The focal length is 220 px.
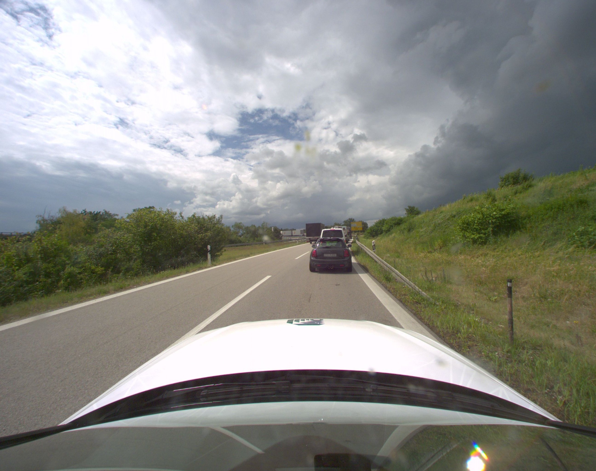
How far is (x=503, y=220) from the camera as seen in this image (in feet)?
40.2

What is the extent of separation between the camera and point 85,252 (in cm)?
1227

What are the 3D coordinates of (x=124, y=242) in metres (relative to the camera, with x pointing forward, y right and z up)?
(14.04, -11.17, -0.50)

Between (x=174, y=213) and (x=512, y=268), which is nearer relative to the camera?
(x=512, y=268)

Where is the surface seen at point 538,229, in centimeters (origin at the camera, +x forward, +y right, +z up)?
(1079, 1146, 22)

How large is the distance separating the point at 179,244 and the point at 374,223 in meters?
50.9

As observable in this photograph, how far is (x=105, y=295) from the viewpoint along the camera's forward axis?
6113mm

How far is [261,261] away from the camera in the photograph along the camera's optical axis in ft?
43.7

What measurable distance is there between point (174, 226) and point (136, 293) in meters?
10.7

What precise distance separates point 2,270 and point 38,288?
1.69 m

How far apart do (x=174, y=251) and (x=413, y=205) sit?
63.1 metres

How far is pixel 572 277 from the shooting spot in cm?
500

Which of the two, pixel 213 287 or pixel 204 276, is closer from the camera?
pixel 213 287

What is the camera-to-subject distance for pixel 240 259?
50.1ft

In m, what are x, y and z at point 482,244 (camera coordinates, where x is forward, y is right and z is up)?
(12.62, 10.24, -0.59)

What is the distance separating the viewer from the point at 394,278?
7.44m

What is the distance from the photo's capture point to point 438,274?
7331 mm

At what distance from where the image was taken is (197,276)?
29.1 ft

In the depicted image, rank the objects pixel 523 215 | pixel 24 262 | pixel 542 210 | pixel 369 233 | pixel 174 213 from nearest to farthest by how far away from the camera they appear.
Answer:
pixel 24 262 < pixel 542 210 < pixel 523 215 < pixel 174 213 < pixel 369 233

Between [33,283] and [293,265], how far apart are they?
38.3 ft

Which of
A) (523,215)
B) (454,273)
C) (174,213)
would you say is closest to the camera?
(454,273)

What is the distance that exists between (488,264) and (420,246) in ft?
34.0

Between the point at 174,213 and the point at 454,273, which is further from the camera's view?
the point at 174,213
